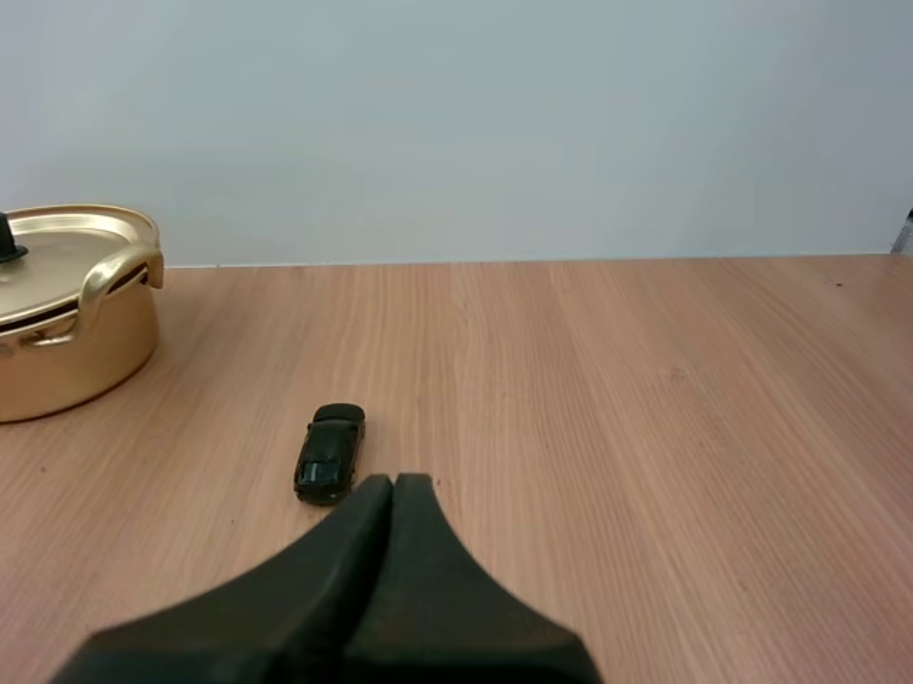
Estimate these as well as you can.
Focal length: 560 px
Does a 1 centimeter opening suffice to grasp the car at (328, 451) across its width? Return a boolean.
false
